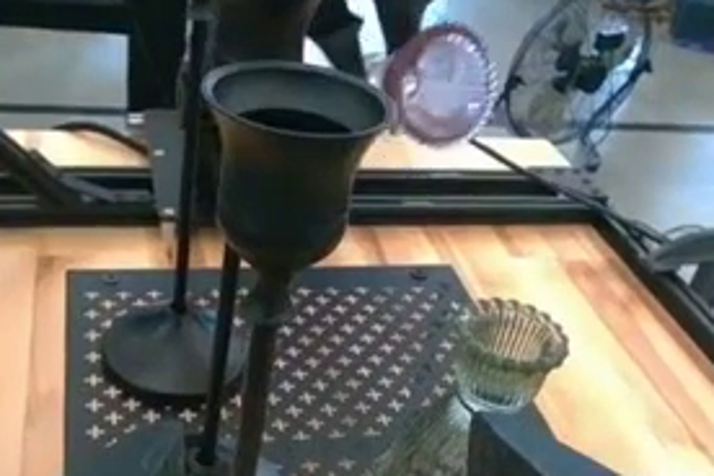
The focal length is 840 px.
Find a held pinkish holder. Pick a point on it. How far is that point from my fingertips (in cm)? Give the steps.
Where the fingertips would meet: pixel (337, 446), depth ≈ 10.9 cm
Held pinkish holder: pixel (433, 86), depth ≈ 49.3 cm
Ahead = object depth - fingertip depth = 49.3 - 10.9 = 38.4 cm
Right of the fingertips ≈ 9.3 cm
Down from the fingertips ≈ -14.5 cm
Distance = √(ahead² + right² + down²) = √(38.4² + 9.3² + (-14.5)²) = 42.1 cm
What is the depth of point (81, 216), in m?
0.724
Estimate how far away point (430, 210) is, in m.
0.791
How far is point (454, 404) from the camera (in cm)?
31.9
